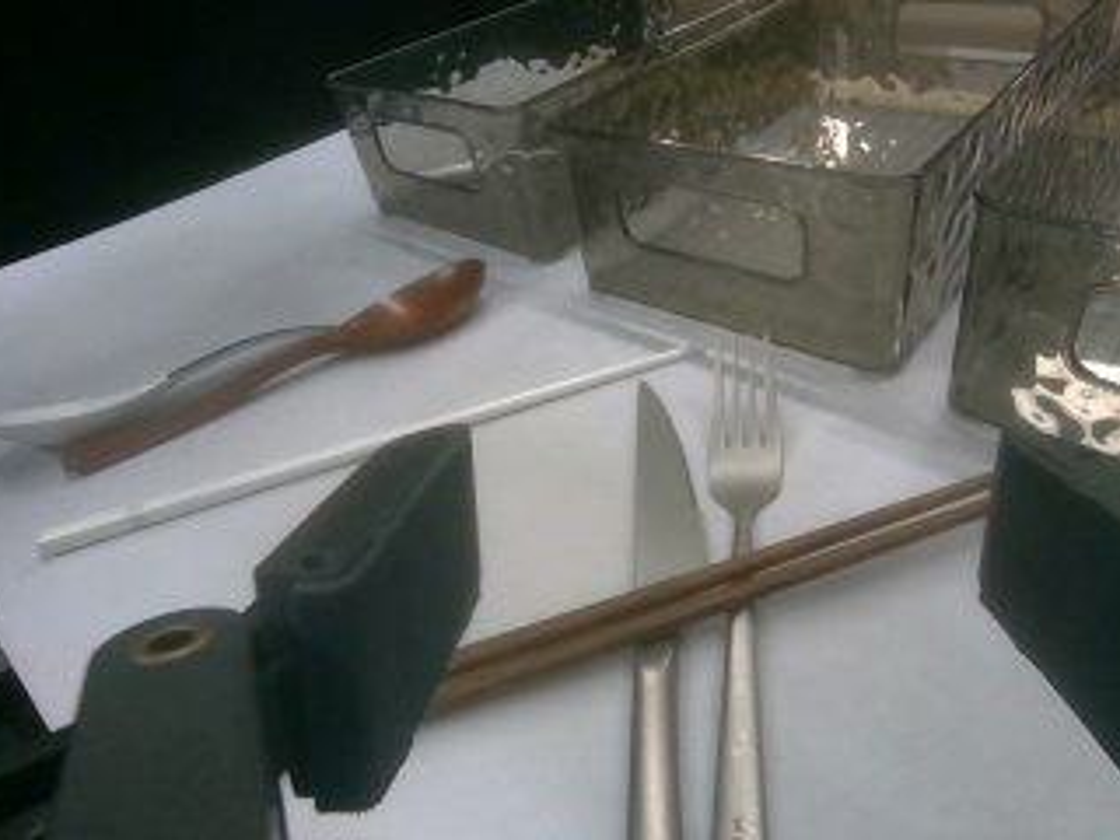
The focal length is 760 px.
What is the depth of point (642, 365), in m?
0.301
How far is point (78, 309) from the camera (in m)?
0.401
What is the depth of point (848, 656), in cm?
19.6
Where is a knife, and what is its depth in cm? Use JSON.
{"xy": [670, 544], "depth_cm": 22.8}
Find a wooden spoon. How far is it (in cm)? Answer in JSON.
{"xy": [432, 306], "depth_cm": 33.1}
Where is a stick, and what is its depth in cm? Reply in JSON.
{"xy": [530, 652], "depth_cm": 19.6}
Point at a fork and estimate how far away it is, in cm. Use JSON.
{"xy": [747, 449], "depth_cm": 25.6}
